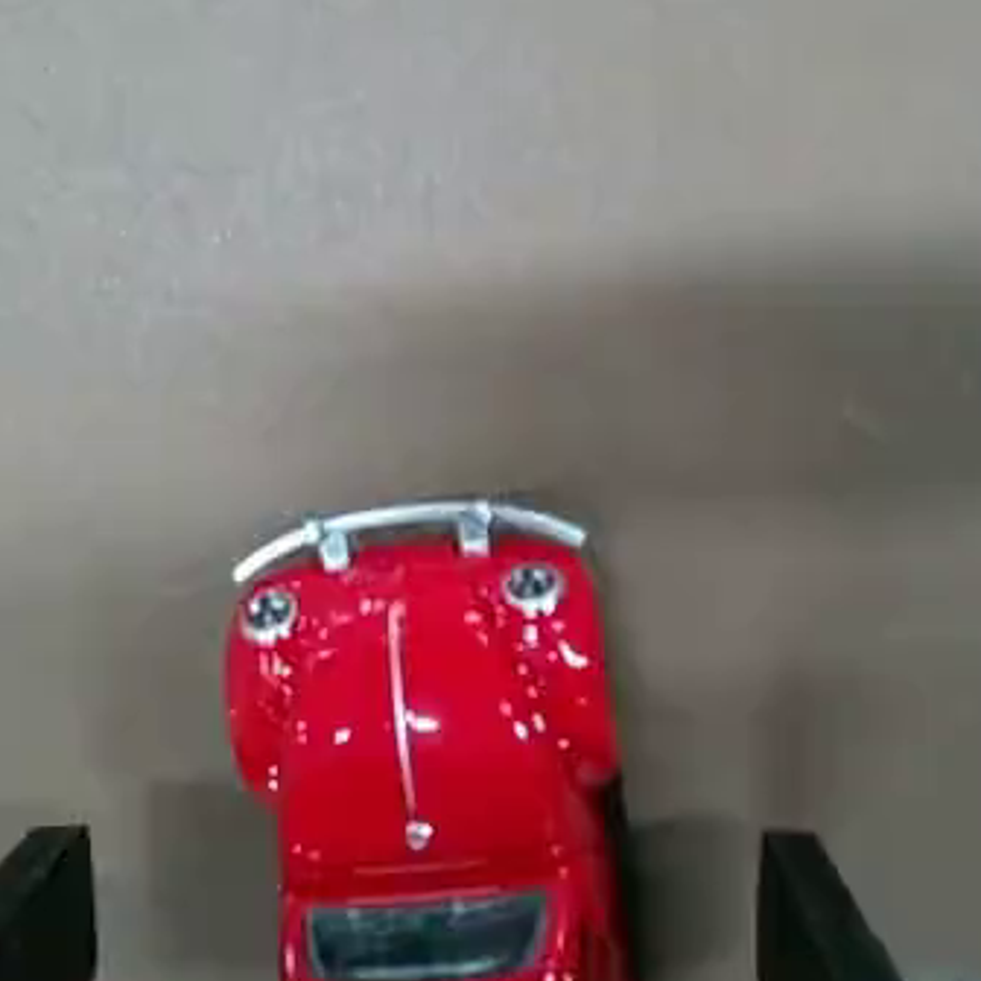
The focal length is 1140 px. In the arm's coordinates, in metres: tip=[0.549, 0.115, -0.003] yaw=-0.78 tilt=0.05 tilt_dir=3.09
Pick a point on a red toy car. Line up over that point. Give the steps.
Red toy car: at (424, 816)
Where the gripper would land: (432, 847)
Gap right in the image ≈ 0.003 m
Gap up in the image ≈ 0.020 m
Image right, in the arm's axes = (cos(yaw), sin(yaw)) = (cos(-0.78), sin(-0.78)) = (0.711, -0.703)
Image up, in the arm's axes = (-sin(yaw), cos(yaw)) = (0.703, 0.711)
Move = gap right × image right + gap up × image up = 0.003 × (0.711, -0.703) + 0.020 × (0.703, 0.711) = (0.016, 0.012) m
New position = tip + move = (0.549, 0.115) + (0.016, 0.012) = (0.565, 0.127) m
Length of the move = √(0.016² + 0.012²) = 0.02000 m
Lined up already (within 0.02 m)? 0.02000 ≥ 0.02, so no
